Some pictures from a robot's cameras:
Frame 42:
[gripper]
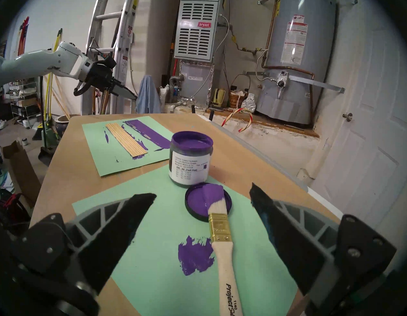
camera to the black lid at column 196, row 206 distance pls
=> 0.8 feet
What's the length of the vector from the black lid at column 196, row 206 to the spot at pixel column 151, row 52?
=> 5.6 feet
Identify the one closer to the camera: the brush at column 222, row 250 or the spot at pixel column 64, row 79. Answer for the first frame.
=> the brush at column 222, row 250
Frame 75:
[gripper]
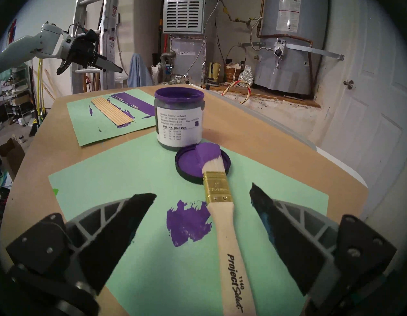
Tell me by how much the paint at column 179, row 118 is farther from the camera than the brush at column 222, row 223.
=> 0.2 feet
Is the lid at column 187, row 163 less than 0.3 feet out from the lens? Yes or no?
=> no
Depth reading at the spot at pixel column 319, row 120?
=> 4.4 feet
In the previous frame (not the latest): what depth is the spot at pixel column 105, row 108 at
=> 5.0 feet
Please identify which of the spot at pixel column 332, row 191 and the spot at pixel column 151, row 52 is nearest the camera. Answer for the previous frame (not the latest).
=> the spot at pixel column 332, row 191
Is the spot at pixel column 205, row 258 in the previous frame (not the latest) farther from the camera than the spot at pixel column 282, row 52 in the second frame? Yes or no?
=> no
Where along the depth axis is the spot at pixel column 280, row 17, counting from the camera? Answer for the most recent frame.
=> 3.6 feet
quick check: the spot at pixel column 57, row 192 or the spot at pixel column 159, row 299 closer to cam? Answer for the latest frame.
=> the spot at pixel column 159, row 299
